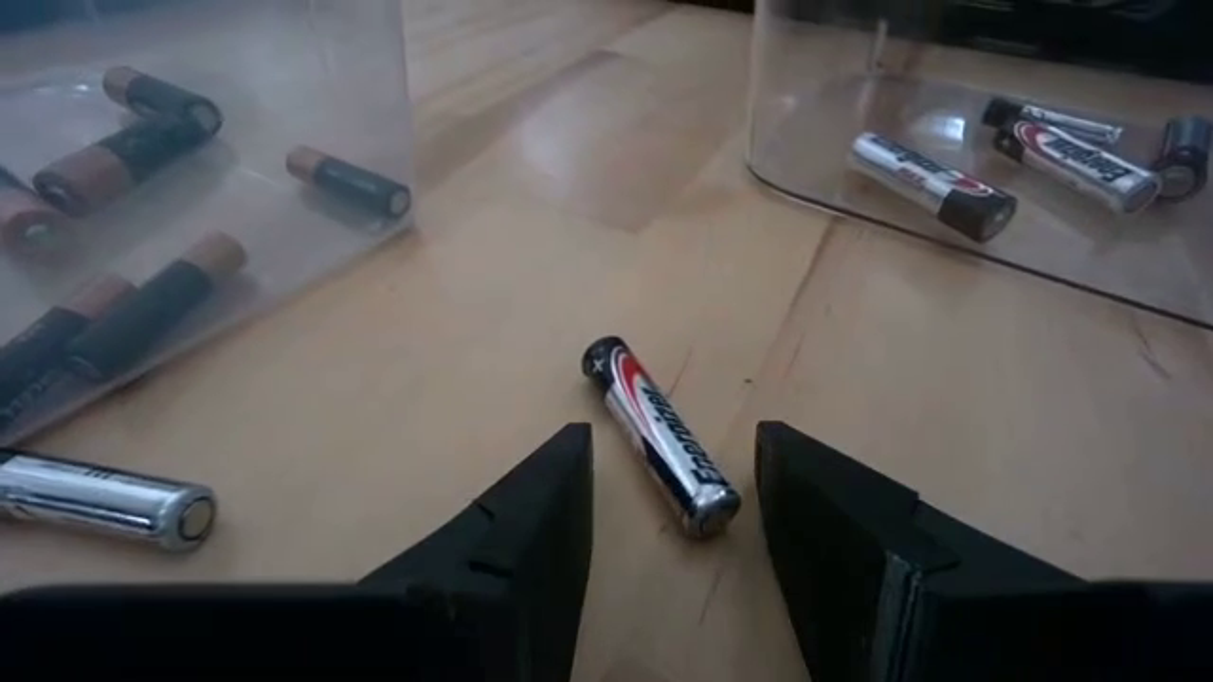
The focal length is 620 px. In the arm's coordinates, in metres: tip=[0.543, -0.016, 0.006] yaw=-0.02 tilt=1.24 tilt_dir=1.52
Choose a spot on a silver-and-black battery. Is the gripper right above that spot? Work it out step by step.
Silver-and-black battery: pixel (660, 436)
Spot straight below the gripper: (667, 453)
Error right in the picture ≈ -0.001 m
Error up in the picture ≈ 0.003 m
Picture right, in the arm's axes = (cos(yaw), sin(yaw)) = (cos(-0.02), sin(-0.02)) = (1.000, -0.020)
Picture up, in the arm's axes = (-sin(yaw), cos(yaw)) = (0.020, 1.000)
Move = error right × picture right + error up × picture up = -0.001 × (1.000, -0.020) + 0.003 × (0.020, 1.000) = (-0.001, 0.003) m
New position = tip + move = (0.543, -0.016) + (-0.001, 0.003) = (0.542, -0.013) m
Distance to move = √((-0.001)² + 0.003²) = 0.003 m
Lined up (within 0.02 m)? 0.003 < 0.02, so yes
